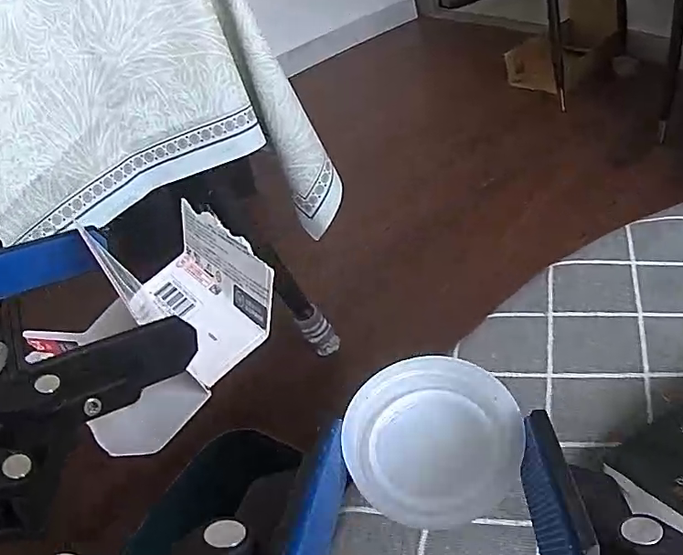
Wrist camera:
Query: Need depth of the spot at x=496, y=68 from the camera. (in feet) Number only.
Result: 5.5
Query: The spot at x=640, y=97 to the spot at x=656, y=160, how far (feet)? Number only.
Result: 1.1
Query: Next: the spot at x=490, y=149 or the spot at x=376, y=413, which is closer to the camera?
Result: spot at x=376, y=413
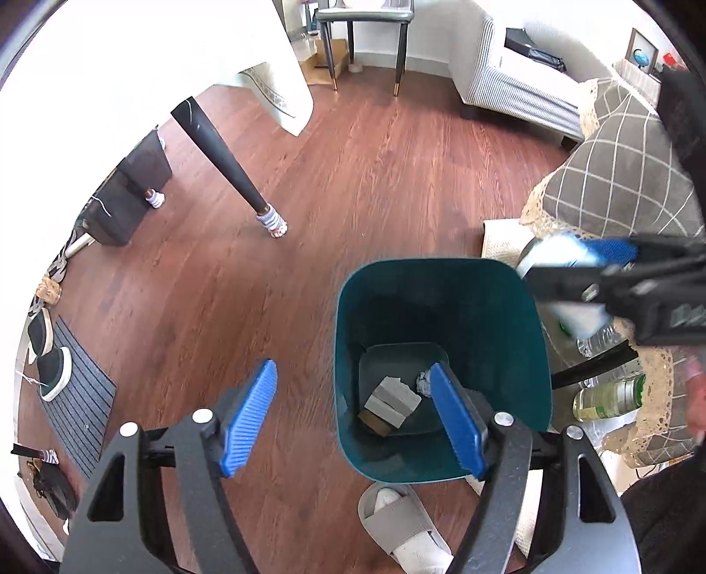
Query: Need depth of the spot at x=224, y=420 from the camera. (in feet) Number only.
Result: 0.2
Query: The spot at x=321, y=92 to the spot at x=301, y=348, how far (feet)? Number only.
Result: 3.9
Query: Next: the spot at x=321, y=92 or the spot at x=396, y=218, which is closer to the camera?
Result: spot at x=396, y=218
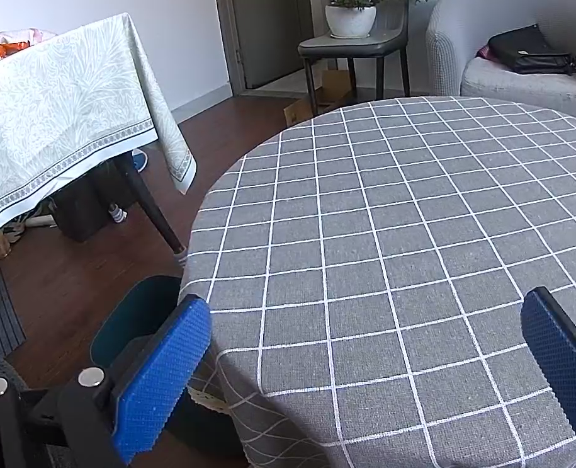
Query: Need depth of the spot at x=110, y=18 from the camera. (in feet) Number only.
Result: 2.1
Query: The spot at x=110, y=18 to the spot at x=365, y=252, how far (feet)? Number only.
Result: 2.4
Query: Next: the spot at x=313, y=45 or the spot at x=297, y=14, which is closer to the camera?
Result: spot at x=313, y=45
